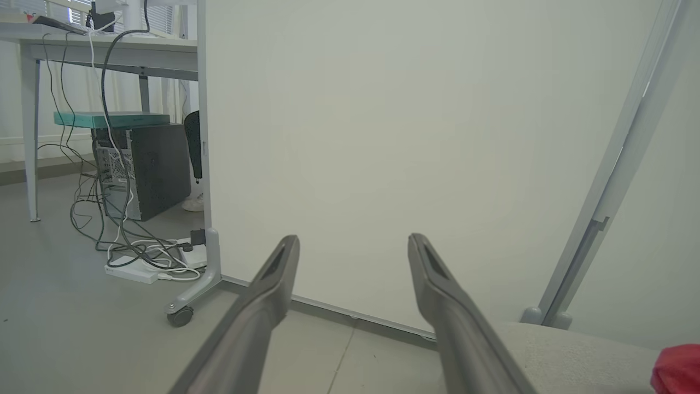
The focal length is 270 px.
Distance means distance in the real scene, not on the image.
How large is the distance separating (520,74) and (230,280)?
0.958 metres

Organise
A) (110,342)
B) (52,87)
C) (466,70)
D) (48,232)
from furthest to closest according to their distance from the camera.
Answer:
(52,87)
(48,232)
(110,342)
(466,70)

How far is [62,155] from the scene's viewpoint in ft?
5.854

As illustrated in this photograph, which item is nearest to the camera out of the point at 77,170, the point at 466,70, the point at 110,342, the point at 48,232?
the point at 466,70

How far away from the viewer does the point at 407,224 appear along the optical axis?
683 millimetres

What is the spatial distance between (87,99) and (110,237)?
4.305 ft

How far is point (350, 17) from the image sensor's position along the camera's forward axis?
578 millimetres

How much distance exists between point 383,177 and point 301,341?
0.507 m

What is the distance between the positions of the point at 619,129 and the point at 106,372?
1.226 m

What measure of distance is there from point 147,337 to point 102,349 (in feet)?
0.308

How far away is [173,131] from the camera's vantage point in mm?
1444

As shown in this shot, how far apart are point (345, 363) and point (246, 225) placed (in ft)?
1.526

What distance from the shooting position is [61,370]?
0.558 m

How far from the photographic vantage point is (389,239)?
0.705 meters

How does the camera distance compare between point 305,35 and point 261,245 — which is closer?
point 305,35

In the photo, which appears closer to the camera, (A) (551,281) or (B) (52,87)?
(A) (551,281)

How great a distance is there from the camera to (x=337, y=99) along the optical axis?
0.632 meters

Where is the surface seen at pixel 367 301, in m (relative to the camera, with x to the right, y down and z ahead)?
(0.058, 0.301, 0.774)

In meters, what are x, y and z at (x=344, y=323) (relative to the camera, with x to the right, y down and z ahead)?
(-0.007, 0.394, 0.836)

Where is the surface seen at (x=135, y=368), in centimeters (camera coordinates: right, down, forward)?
(-48.6, 39.5, 59.6)

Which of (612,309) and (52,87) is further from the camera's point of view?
(52,87)

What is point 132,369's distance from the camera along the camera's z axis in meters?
0.593

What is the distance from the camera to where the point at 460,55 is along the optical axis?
553mm
